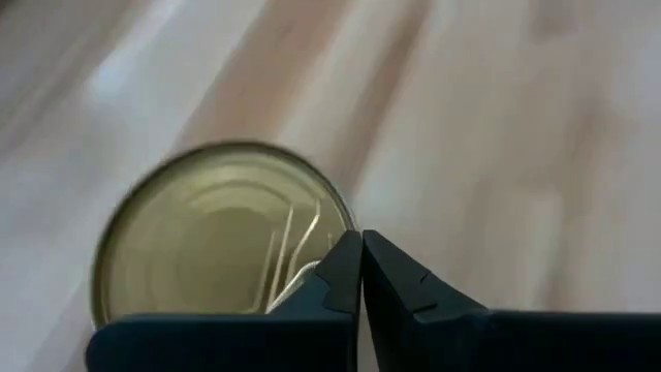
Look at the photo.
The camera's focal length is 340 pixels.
At what distance from the camera does the spot at pixel (x=591, y=250) appear in mm? No need to be exact. Write numbers in words.
One hundred forty-seven millimetres
How much distance separates the camera from the gold-topped can at (x=206, y=238) in mm? No need to be exact. Write numbers in words.
One hundred twenty-six millimetres
how far is the spot at pixel (x=31, y=193) from the spot at pixel (x=545, y=299) in real life
(Unit: mm) No need to be exact. Write numbers in words.
Two hundred twenty-five millimetres
Work out how far the spot at pixel (x=270, y=273) is from the camera's viewpoint. (Unit: mm) No need to be exact. Write numbers in words.
One hundred twenty-eight millimetres
What's the z-distance of the spot at pixel (x=14, y=131) from the camera in mm? No need to be exact. Write numbers in words.
One hundred fifty-three millimetres
Range to the spot at pixel (x=31, y=193) in mm? No need to be exact. Write numbers in words.
One hundred forty-four millimetres
Depth of the spot at pixel (x=467, y=156) from the viewer in mm? No need to be exact. Write numbers in words.
One hundred sixty millimetres
